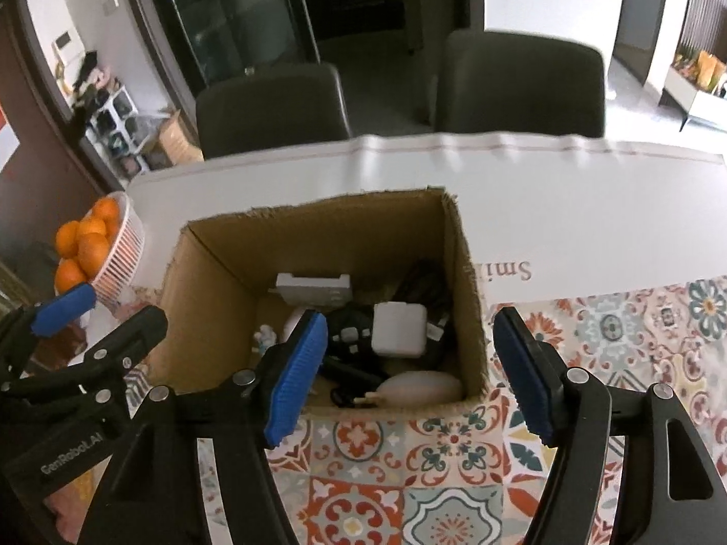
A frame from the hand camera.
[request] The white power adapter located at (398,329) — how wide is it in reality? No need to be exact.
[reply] 4 centimeters
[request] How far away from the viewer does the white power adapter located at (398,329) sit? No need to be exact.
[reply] 25 centimeters
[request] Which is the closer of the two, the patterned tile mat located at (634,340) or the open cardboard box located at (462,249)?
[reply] the open cardboard box
